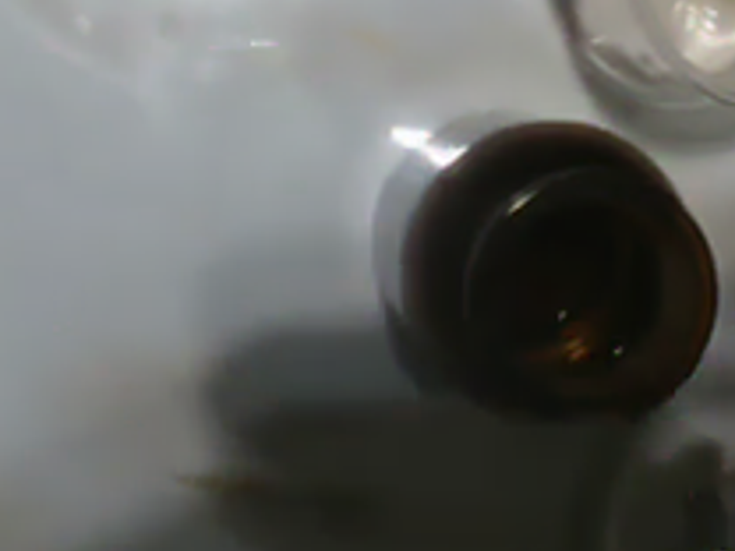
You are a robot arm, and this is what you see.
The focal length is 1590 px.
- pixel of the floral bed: floral bed not visible
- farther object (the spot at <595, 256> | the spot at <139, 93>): spot at <139, 93>
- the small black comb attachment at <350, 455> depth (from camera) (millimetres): small black comb attachment not visible
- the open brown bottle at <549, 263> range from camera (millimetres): 268
